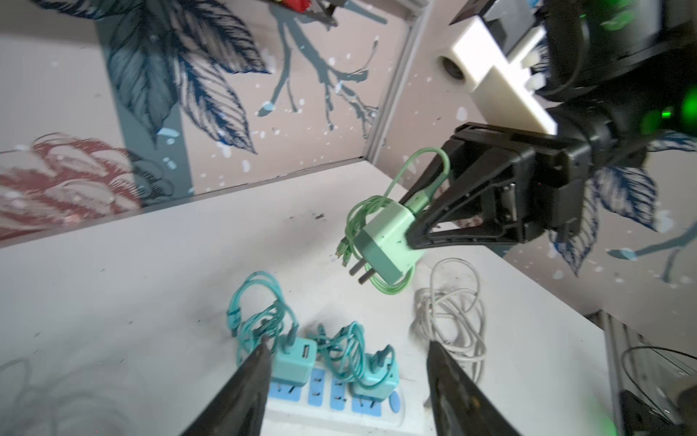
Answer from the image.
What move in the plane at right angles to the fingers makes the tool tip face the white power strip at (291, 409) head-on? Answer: 5.5 cm left, 18.7 cm down
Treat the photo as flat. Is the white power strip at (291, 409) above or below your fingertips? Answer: below
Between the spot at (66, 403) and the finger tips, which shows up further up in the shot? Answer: the finger tips
